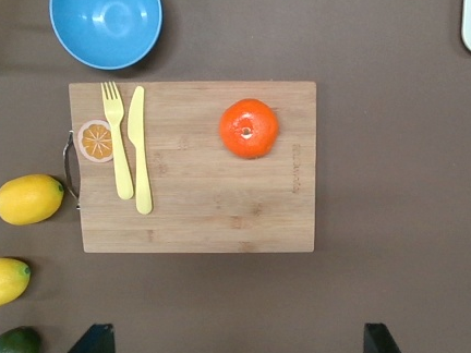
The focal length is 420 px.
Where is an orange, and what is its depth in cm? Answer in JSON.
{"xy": [248, 122], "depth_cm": 51.4}
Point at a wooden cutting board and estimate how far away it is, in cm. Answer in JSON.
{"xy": [221, 202], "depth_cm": 58.6}
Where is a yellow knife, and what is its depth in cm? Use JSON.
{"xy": [136, 113], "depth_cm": 56.1}
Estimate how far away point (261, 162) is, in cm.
57.6
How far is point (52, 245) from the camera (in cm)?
60.9
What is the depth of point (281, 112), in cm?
56.4
